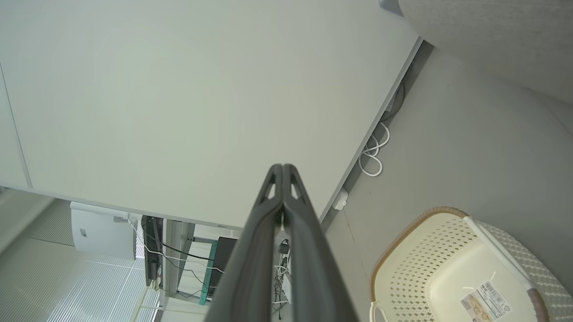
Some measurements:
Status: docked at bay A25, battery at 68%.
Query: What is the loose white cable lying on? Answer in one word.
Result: Floor
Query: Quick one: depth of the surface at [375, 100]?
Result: The camera is 723 mm from the surface at [375, 100].
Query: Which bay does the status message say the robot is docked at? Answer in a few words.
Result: Bay A25
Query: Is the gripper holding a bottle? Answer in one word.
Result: No
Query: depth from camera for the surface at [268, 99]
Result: I'd estimate 695 mm.
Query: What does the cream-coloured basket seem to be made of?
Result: It seems to be made of plastic.
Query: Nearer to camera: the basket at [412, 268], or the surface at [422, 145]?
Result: It's the basket at [412, 268].
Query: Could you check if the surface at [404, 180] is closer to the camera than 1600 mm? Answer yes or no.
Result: yes
